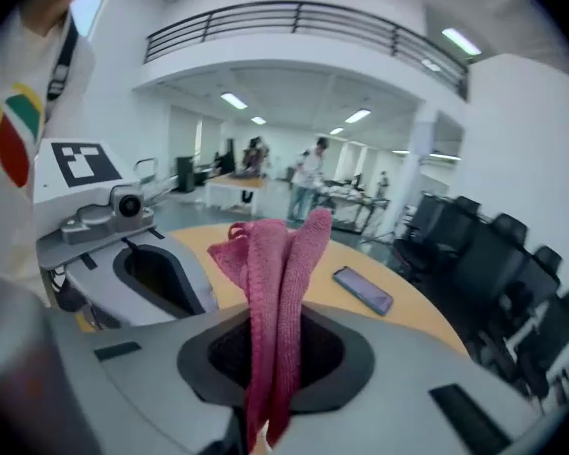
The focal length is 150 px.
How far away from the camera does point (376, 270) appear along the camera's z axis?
0.386m

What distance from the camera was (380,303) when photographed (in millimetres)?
272

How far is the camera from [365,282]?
0.325 metres

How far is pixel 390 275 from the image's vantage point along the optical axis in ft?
1.225

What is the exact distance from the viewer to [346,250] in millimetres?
455

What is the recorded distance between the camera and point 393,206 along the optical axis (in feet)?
7.430
